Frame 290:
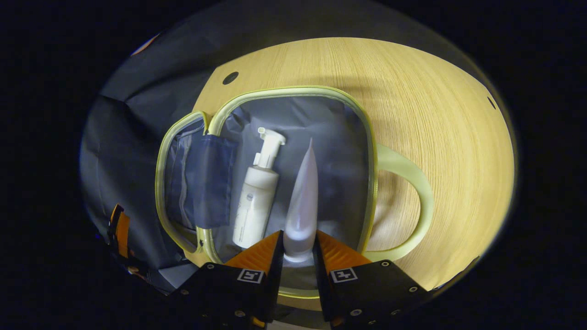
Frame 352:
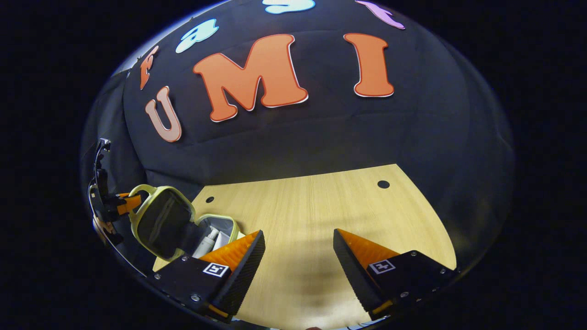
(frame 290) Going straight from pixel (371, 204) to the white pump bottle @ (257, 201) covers 0.138 m.
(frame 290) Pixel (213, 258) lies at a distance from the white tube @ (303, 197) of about 0.197 m.
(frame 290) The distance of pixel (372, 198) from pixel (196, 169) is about 0.220 m.
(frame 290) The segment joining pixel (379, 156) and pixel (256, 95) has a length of 0.175 m.
